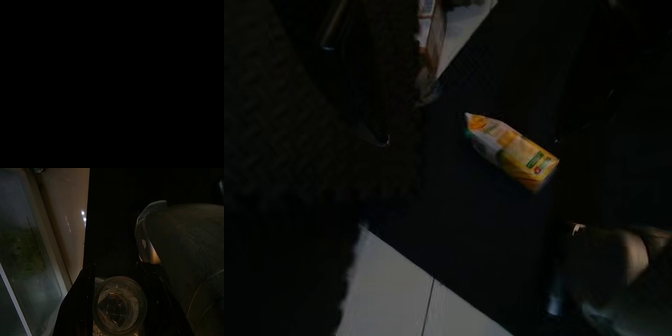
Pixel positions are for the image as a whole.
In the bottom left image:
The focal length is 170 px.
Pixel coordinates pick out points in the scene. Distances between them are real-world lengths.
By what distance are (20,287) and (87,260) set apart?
0.314 meters

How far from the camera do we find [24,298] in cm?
43.9

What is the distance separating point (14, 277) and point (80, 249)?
31.0 centimetres

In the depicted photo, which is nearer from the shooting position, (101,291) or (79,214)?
(101,291)

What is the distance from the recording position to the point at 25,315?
0.430m

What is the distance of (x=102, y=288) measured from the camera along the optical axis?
0.088 m

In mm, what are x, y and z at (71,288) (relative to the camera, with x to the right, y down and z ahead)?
(-20, 18, 82)

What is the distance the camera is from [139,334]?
0.083m

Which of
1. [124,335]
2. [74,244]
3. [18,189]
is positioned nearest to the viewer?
[124,335]

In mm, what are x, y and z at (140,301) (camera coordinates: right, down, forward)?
(14, 25, 84)

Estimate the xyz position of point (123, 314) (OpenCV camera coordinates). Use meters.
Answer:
(0.006, 0.031, 0.084)

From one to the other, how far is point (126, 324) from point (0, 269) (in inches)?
16.20

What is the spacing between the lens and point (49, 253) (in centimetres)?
61.9

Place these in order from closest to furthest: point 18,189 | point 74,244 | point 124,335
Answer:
point 124,335 < point 18,189 < point 74,244

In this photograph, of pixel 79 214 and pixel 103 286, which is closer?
pixel 103 286

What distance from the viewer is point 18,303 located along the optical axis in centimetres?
41.2

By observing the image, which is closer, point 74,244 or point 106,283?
point 106,283

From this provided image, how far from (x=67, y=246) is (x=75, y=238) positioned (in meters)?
0.047

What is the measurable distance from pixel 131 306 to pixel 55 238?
0.630m

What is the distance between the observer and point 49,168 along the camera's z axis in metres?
0.595

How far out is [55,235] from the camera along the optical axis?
0.670 meters

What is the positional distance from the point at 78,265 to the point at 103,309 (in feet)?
2.103

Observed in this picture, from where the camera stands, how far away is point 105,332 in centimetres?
8.2
